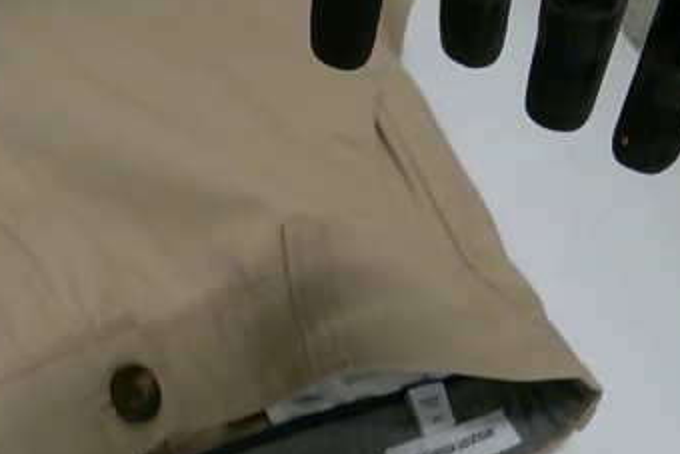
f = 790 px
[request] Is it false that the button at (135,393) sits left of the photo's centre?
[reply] no
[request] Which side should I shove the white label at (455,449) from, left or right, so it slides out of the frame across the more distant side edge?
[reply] right
